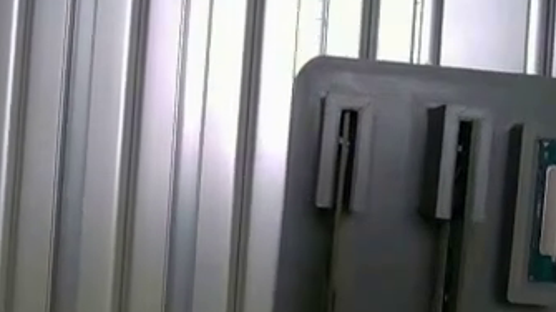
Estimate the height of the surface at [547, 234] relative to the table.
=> 1.9 cm
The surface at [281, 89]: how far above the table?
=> 0.0 cm
